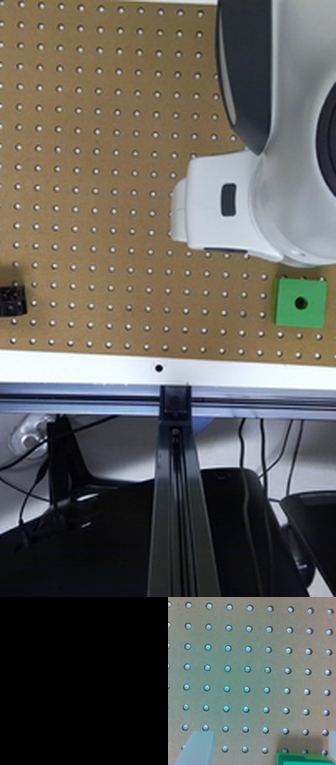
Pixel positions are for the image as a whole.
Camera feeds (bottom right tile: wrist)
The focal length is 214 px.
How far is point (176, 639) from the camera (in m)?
0.268
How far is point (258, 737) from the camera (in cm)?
27.3
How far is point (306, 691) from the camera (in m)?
0.273
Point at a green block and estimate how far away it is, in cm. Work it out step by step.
Position in the image: (304, 759)
Edge pixels: (276, 758), (328, 758)
Apparent size = 328 - 276 = 52 px
Real size: about 6.1 cm
Depth = focal length * real size / apparent size = 214 * 6.1 / 52 = 25.1 cm
